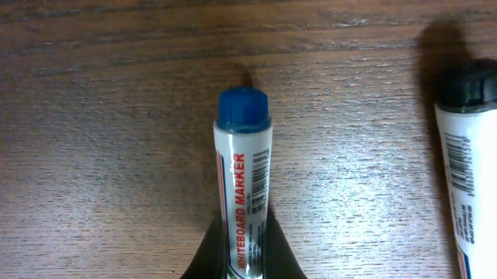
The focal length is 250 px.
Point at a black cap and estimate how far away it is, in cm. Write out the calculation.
Pixel: (468, 88)
Opposite edges: (467, 63), (467, 112)
Apparent size = 112 - 63 = 49 px
True size ≈ 1.3 cm
Distance = focal length × true size / apparent size = 250 × 1.3 / 49 = 6.6 cm
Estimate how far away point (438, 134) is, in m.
0.079
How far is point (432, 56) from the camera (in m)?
0.069
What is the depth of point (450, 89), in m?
0.065
